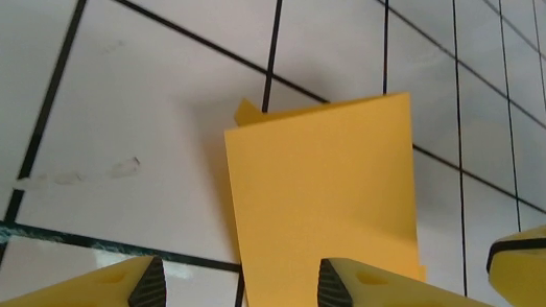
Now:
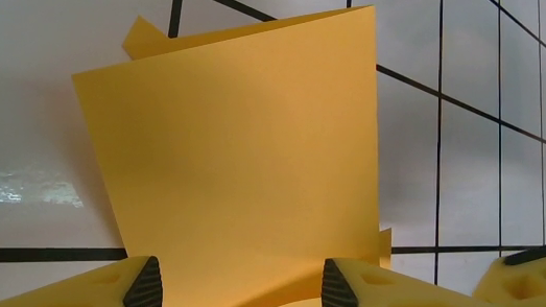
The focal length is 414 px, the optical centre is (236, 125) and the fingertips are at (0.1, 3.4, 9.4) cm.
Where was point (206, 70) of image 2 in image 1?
[287, 136]
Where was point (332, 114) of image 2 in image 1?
[383, 170]
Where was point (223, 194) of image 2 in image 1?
[306, 223]
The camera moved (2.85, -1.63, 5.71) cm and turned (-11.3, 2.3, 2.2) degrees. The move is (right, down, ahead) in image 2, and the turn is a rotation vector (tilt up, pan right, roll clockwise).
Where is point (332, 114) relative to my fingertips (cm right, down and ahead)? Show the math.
Same point in image 1: (383, 170)
Lens distortion: small
With the camera's turn undone = (383, 170) rotated by (11.3, -2.3, -2.2) degrees = (364, 83)
Shift in x = 364 - 332 = 32 px
Pixels from centre = 364 - 236 = 128 px
Depth = (focal length * move right - pixels from centre * move ahead) / shift = (414 * 2.85 - 128 * 5.71) / 32 = (1179.9 - 730.88) / 32 = 449.02 / 32 = 14.0 cm
Right of the camera = (x - centre x) * depth / focal length = (332 - 236) * 14.0 / 414 = 3.2 cm
Down from the camera = (y - centre y) * depth / focal length = (114 - 125) * 14.0 / 414 = -0.4 cm
From the fingertips = (right, down, depth) - fingertips = (3.2, -0.4, 14.0) - (0.1, 3.4, 9.4) = (3.1, -3.8, 4.6) cm
Between the fingers? no
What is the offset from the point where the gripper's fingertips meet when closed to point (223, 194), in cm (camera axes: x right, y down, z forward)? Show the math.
Same point in image 1: (306, 223)
Lens distortion: small
With the camera's turn undone = (306, 223) rotated by (11.3, -2.3, -2.2) degrees = (289, 137)
Shift in x = 289 - 223 = 66 px
Pixels from centre = 289 - 236 = 53 px
Depth = (focal length * move right - pixels from centre * move ahead) / shift = (414 * 2.85 - 53 * 5.71) / 66 = (1179.9 - 302.63) / 66 = 877.27 / 66 = 13.3 cm
Right of the camera = (x - centre x) * depth / focal length = (223 - 236) * 13.3 / 414 = -0.4 cm
Down from the camera = (y - centre y) * depth / focal length = (194 - 125) * 13.3 / 414 = 2.2 cm
From the fingertips = (right, down, depth) - fingertips = (-0.4, 2.2, 13.3) - (0.1, 3.4, 9.4) = (-0.5, -1.2, 3.9) cm
Between the fingers? no
